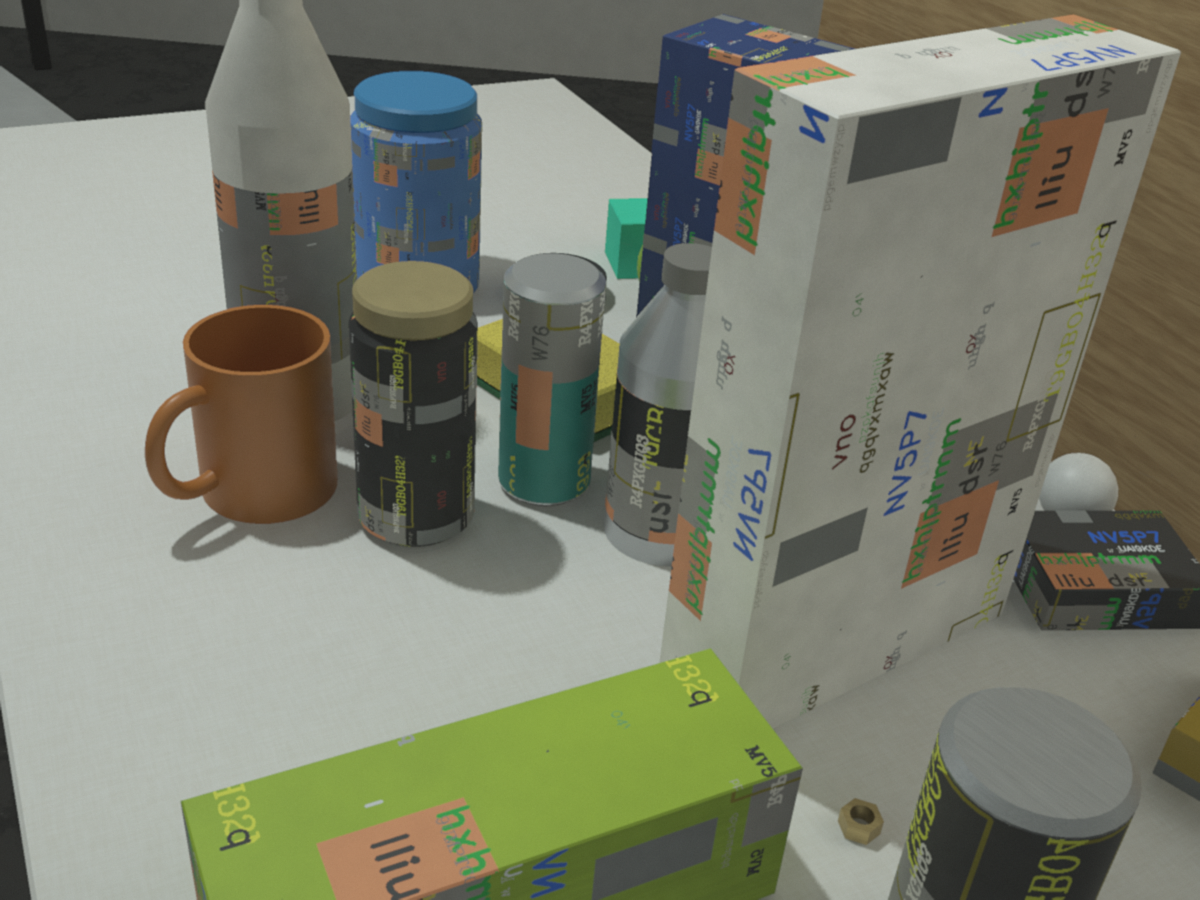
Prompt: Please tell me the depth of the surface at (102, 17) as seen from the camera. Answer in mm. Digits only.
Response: 3772

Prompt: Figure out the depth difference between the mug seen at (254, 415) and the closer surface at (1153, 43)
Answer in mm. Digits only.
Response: 142

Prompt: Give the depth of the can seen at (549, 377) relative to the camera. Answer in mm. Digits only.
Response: 676

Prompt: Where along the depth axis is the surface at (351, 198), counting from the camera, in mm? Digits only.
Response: 730

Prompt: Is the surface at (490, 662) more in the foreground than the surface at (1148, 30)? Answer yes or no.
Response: yes

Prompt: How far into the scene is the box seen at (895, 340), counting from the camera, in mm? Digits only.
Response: 499

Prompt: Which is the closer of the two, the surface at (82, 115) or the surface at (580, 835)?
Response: surface at (580, 835)

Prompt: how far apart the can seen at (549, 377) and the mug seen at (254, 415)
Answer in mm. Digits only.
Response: 151

